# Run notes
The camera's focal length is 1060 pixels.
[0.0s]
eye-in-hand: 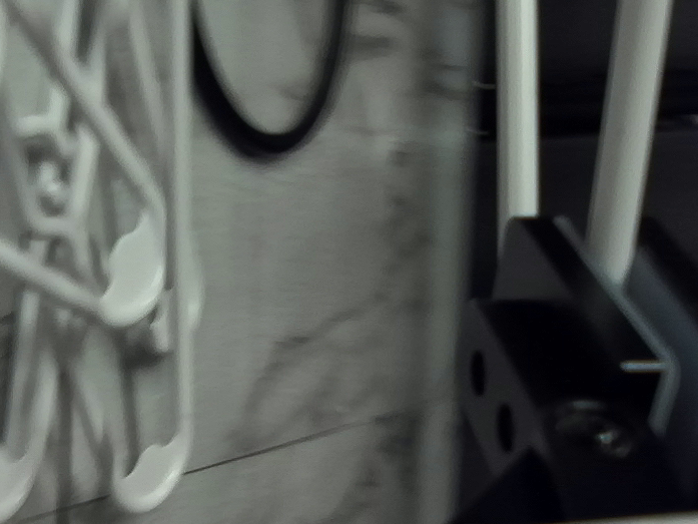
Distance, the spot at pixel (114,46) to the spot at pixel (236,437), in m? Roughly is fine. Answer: 0.15
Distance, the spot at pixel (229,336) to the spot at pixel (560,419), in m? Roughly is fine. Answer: 0.26
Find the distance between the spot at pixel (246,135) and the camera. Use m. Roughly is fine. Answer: 0.38
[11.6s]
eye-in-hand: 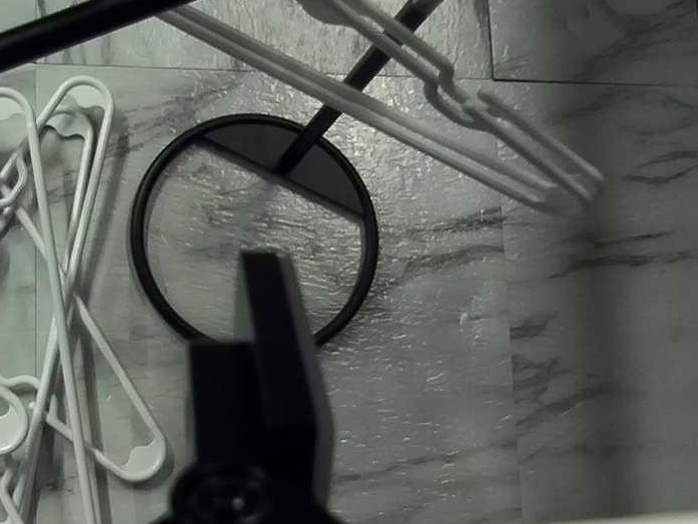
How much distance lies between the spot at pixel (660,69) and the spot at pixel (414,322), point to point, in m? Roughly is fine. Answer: 0.26
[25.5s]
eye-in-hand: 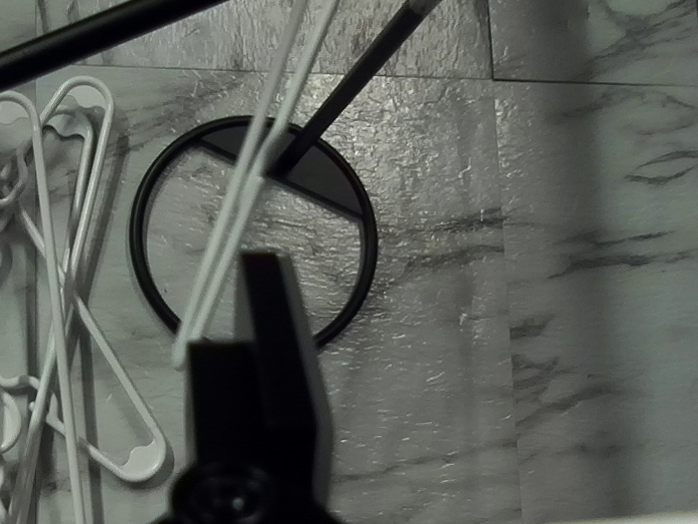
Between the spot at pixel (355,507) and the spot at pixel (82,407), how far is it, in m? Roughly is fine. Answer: 0.18
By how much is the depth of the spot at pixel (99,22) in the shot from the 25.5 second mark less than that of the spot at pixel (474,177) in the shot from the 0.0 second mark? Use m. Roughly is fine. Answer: 0.30
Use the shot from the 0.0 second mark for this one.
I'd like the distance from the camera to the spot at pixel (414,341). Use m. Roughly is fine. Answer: 0.55
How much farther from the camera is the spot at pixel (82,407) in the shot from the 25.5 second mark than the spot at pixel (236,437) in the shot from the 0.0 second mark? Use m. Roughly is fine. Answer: 0.24
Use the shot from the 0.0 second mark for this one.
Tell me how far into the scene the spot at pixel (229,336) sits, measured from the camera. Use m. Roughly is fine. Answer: 0.38
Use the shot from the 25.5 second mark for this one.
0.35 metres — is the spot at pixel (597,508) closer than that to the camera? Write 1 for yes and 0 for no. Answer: 0
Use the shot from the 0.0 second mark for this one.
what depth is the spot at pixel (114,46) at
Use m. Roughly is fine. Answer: 0.30
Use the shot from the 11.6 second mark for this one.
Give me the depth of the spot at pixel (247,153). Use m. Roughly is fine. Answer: 0.69
